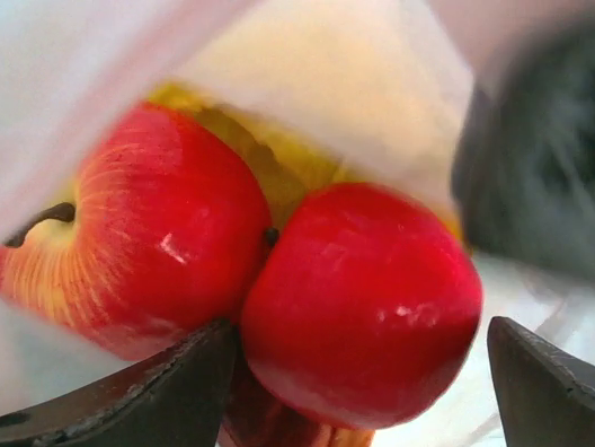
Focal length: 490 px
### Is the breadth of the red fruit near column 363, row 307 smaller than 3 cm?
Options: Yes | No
No

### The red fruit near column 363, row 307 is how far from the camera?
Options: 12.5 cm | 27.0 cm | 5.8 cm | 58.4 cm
12.5 cm

